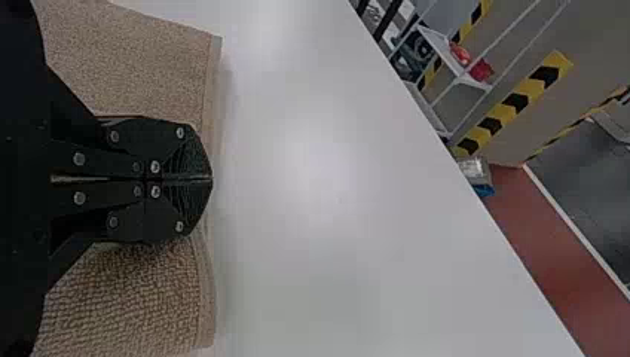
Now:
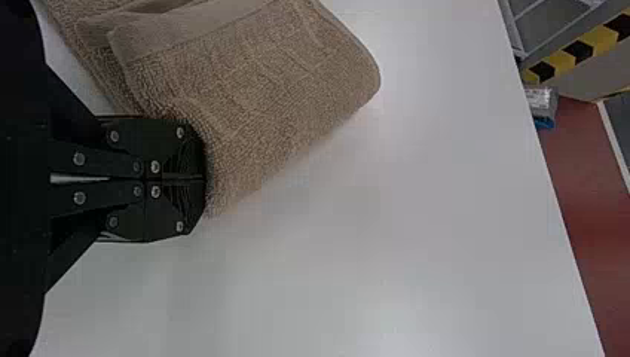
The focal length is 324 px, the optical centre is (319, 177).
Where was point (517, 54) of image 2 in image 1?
[443, 135]
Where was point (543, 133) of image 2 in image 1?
[487, 198]
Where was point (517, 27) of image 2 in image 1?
[435, 112]
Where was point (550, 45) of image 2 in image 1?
[467, 123]
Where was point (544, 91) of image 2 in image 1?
[475, 161]
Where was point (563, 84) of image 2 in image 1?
[489, 153]
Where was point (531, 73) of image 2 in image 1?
[460, 149]
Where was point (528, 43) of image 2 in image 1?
[448, 123]
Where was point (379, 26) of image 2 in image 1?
[280, 92]
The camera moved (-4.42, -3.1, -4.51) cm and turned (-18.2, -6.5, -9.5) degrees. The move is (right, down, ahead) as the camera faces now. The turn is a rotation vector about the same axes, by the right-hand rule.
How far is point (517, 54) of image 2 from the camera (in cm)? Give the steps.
Match in image 1: (443, 135)
Lens distortion: small
With the camera's turn undone = (443, 135) rotated by (18.2, 6.5, 9.5) degrees = (517, 45)
Parallax in y = 45 - 54 = -9 px, too small to triangulate
Depth by eye ≈ 192.8 cm
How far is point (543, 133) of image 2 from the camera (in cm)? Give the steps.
Match in image 1: (487, 198)
Lens distortion: small
With the camera's turn undone = (487, 198) rotated by (18.2, 6.5, 9.5) degrees = (543, 125)
Parallax in y = 125 - 133 = -8 px, too small to triangulate
Depth by eye ≈ 195.4 cm
